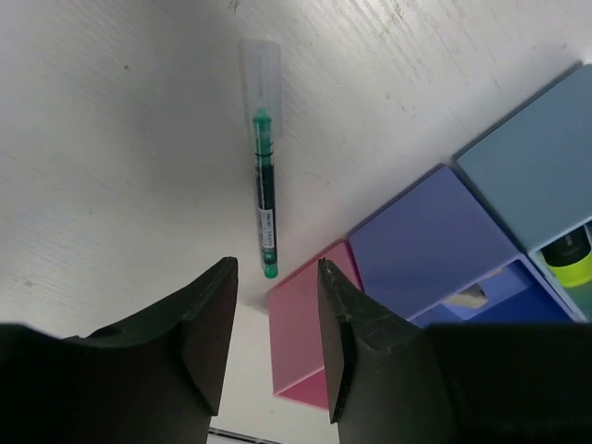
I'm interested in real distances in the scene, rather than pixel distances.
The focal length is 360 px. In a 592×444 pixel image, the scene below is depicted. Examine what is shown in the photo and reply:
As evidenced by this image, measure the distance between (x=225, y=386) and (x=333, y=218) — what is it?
223mm

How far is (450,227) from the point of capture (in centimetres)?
17.6

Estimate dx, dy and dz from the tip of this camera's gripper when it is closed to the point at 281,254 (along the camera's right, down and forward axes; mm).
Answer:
(1, 2, 87)

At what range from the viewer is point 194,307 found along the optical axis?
0.298ft

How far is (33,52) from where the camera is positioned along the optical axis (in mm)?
144

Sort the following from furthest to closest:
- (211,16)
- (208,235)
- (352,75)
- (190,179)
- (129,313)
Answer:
(129,313) → (208,235) → (190,179) → (352,75) → (211,16)

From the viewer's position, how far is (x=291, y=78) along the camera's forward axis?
0.162m

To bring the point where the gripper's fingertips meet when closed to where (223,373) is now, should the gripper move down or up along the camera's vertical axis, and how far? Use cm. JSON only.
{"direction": "down", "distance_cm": 3.2}

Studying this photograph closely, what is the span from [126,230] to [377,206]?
14.8cm

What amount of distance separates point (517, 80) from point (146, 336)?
19.6 centimetres

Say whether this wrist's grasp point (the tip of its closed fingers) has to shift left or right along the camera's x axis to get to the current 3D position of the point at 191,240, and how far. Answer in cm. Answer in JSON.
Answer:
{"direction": "left", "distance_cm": 5.3}

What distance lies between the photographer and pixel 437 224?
18.2 cm

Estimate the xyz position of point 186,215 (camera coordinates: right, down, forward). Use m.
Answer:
(-0.059, -0.005, 0.208)

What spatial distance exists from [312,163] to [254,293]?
0.112 m

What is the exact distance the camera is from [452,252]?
0.168 m

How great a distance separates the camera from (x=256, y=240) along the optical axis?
0.226 metres

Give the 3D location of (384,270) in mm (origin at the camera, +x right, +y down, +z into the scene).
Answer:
(50, 24, 192)

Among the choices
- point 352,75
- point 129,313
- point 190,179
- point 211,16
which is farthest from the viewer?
point 129,313

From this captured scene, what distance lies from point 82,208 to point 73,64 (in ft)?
0.257

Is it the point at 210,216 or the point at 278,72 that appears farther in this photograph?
the point at 210,216

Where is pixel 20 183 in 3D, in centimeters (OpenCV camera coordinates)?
(-13.7, -2.1, 18.3)

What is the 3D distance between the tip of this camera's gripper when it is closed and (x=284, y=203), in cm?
6.6

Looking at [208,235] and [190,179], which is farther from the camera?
[208,235]

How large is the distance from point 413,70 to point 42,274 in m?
0.244

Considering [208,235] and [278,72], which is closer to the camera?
[278,72]

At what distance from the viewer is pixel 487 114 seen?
0.184 meters

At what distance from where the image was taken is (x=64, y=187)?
0.187 meters
